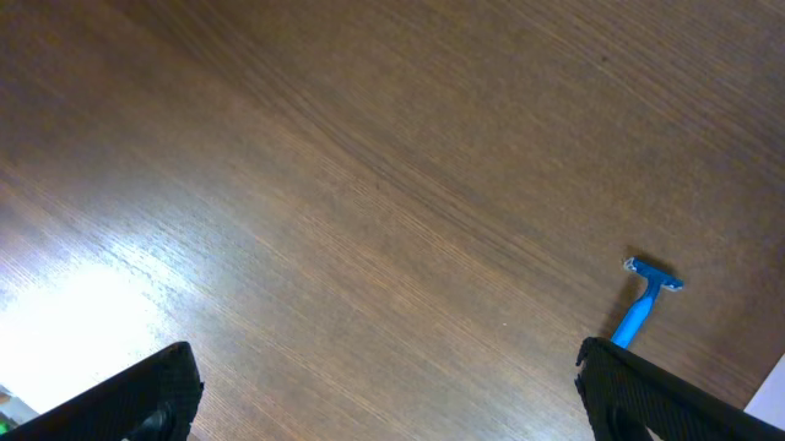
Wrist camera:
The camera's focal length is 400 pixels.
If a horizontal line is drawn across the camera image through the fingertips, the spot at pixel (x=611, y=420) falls below it.
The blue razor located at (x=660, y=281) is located 30 cm from the end effector's fingertips.
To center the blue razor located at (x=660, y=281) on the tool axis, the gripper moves 21 cm right and 11 cm down.
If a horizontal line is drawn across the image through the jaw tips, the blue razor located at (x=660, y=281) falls above it.
